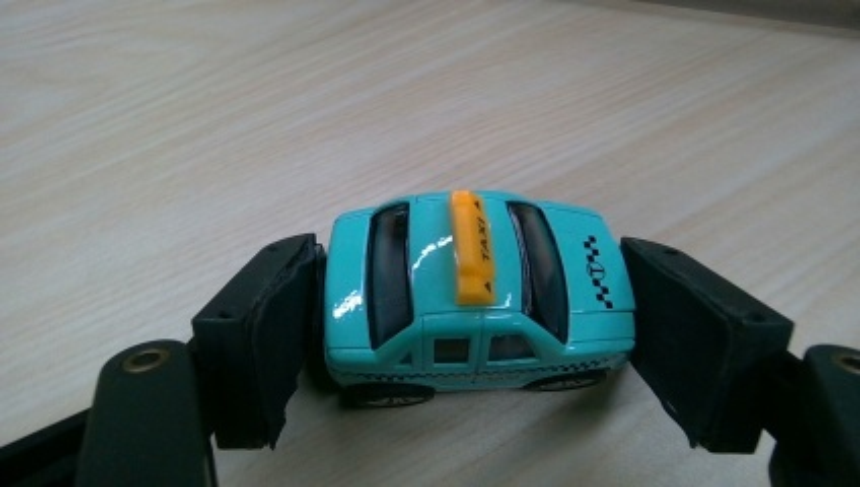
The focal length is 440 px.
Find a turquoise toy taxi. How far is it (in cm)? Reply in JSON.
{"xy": [477, 295], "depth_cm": 7.0}
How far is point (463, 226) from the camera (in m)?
0.07
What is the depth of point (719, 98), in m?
0.14
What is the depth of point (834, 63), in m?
0.15
